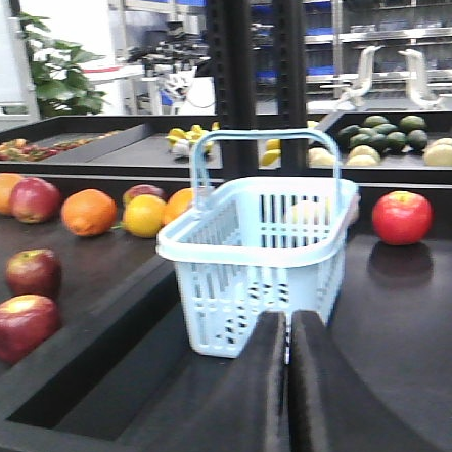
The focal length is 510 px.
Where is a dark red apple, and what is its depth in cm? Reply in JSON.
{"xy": [36, 198], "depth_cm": 105.7}
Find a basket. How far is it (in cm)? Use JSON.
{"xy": [295, 222], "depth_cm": 77.7}
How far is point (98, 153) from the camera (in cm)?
165.8
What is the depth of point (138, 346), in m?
0.585
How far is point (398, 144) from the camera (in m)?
1.438
